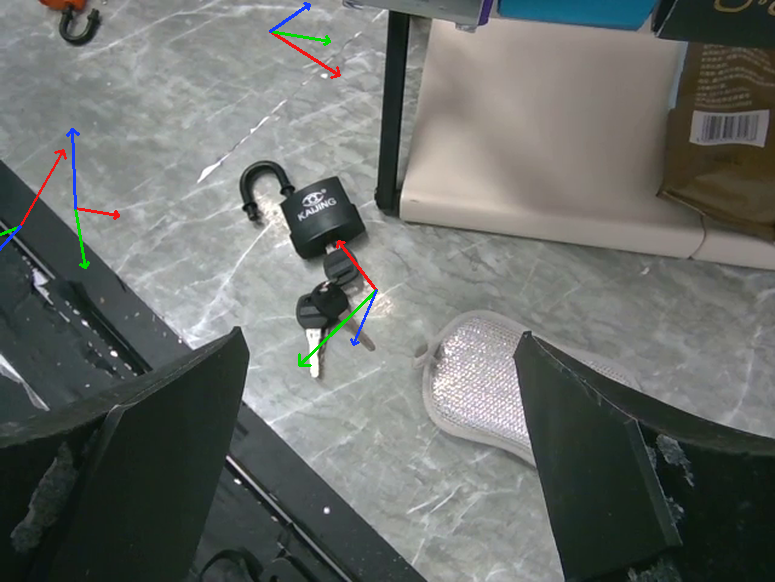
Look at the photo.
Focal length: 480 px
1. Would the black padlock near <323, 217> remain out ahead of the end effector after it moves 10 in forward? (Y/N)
N
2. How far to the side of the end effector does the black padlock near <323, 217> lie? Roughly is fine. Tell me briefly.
It's 2 in to the left.
